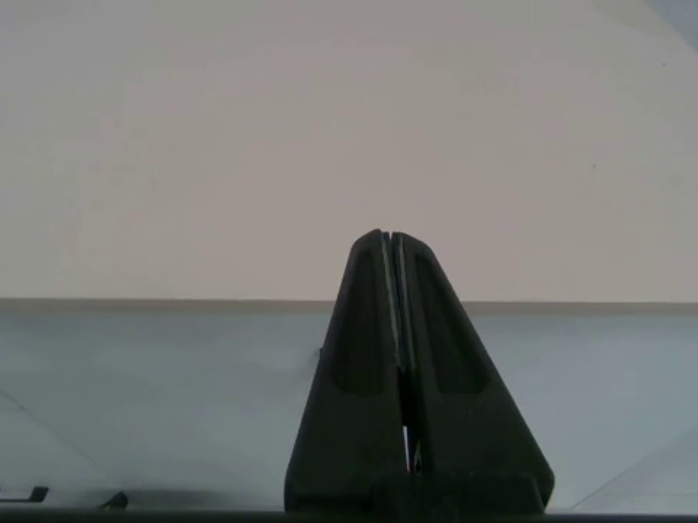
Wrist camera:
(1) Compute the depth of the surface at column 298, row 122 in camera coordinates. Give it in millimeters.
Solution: Depth: 515 mm.
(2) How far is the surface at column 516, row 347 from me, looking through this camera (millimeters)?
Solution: I'd estimate 433 mm.
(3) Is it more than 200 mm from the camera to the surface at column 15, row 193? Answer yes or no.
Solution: yes
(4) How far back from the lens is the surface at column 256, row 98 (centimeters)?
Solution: Close to 54.5 cm.
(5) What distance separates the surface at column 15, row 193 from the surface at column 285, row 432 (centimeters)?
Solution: roughly 40.4 cm
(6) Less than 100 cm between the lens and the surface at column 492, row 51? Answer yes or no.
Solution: yes
